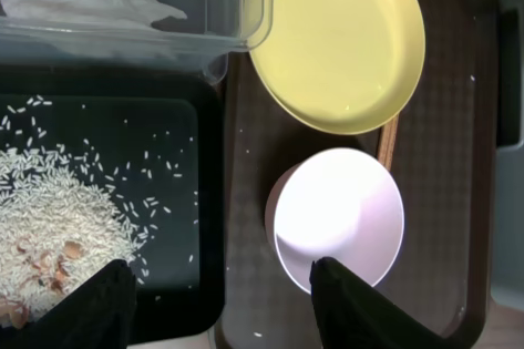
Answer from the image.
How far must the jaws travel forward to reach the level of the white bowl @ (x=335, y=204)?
20.6 cm.
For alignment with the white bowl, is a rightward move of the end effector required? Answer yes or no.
Yes.
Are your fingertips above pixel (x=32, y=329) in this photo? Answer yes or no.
Yes.
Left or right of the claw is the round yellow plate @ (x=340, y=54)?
Right.
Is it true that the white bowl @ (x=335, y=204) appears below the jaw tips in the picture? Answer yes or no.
No.
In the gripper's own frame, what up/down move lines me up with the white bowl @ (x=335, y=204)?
11.9 cm down.
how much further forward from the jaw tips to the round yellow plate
27.6 cm.
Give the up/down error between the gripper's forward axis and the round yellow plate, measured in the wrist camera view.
0.3 cm up.
